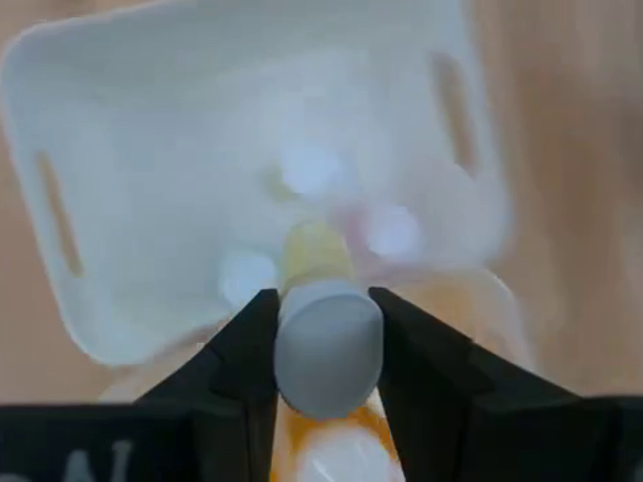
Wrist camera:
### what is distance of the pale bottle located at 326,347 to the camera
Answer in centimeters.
9.3 centimeters

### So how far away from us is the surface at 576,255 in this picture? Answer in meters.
0.316 meters

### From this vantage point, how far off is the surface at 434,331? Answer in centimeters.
8.5 centimeters

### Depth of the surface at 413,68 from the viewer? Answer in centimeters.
27.9 centimeters

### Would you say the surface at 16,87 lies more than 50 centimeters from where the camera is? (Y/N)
N

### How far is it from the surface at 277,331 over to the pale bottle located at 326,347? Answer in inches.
0.4 inches

